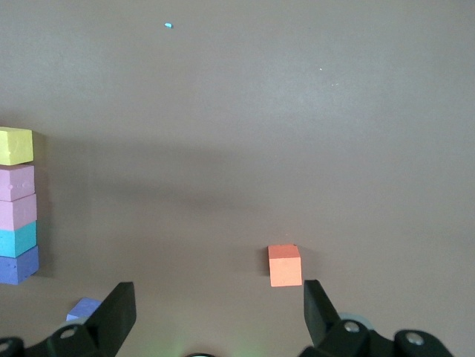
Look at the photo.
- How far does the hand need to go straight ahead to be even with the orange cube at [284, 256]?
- 0.378m
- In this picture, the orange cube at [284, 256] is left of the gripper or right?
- right
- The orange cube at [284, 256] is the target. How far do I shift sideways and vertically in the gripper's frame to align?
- right by 0.102m / down by 0.134m
